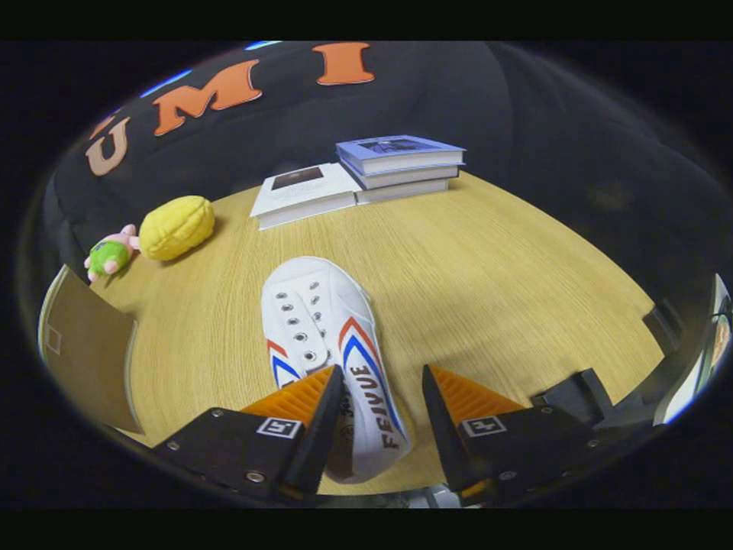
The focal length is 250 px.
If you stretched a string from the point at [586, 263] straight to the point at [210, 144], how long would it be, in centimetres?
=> Roughly 95.0 centimetres.
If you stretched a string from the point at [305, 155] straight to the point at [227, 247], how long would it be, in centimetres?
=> Roughly 51.1 centimetres.
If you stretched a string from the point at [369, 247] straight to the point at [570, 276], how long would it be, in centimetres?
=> Roughly 23.0 centimetres.
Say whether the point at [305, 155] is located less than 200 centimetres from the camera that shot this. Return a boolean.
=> true
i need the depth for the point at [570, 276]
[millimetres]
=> Maybe 196 millimetres.
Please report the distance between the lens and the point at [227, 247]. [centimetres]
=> About 36.1 centimetres from the camera.
